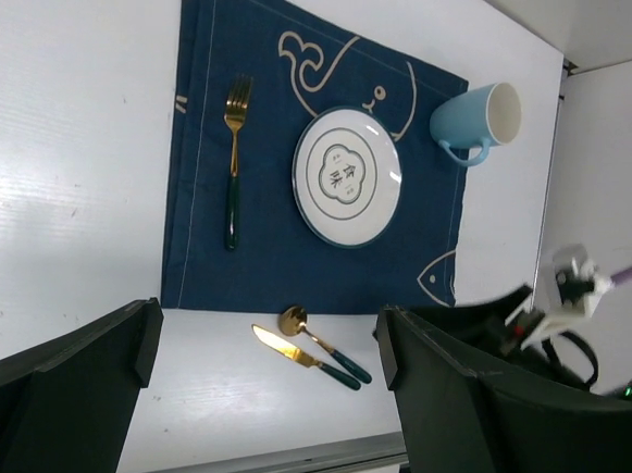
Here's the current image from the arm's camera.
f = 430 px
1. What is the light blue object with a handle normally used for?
It is used for drinking.
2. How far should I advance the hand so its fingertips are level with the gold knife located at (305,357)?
178 millimeters
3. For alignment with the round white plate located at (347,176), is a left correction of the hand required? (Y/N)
N
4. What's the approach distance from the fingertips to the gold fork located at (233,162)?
309 millimeters
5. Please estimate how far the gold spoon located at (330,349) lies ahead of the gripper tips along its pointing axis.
195 millimeters
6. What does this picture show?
A gripper's view of a white table with a dark blue placemat, tableware and some gold cutlery with green handles.
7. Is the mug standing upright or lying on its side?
Standing upright
